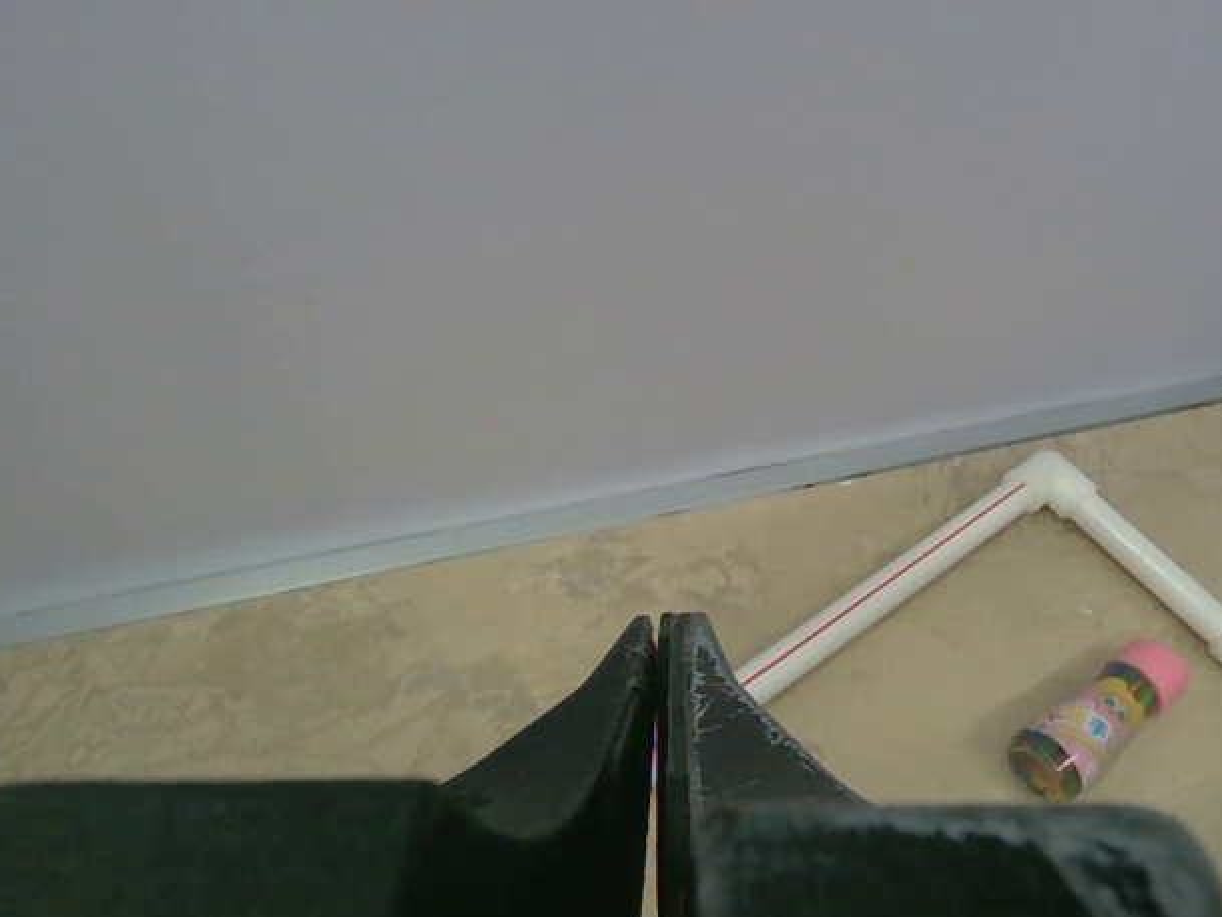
[request] How far away from the viewer does the pink cap sit? (Unit: centimeters)
[reply] The estimated depth of the pink cap from the camera is 52.4 centimeters.
[request] The pink-capped bottle: how wide? (Unit: centimeters)
[reply] The real width of the pink-capped bottle is roughly 3.6 centimeters.
[request] Camera-to-pink-capped bottle range? (Unit: centimeters)
[reply] The scene depth at the pink-capped bottle is 47.2 centimeters.
